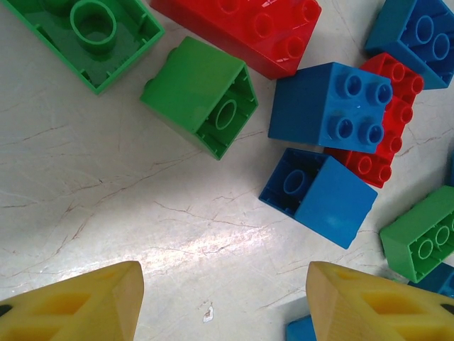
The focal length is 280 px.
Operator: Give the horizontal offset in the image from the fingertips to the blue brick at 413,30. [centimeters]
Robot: 9.4 centimeters right
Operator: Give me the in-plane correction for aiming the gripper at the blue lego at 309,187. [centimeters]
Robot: 3.6 centimeters right, then 1.4 centimeters up
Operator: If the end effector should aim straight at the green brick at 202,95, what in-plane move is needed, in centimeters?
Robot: 0.8 centimeters left, then 5.3 centimeters up
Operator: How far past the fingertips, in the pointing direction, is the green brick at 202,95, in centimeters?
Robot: 3.1 centimeters
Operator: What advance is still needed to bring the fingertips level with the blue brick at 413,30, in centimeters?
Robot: 8.4 centimeters
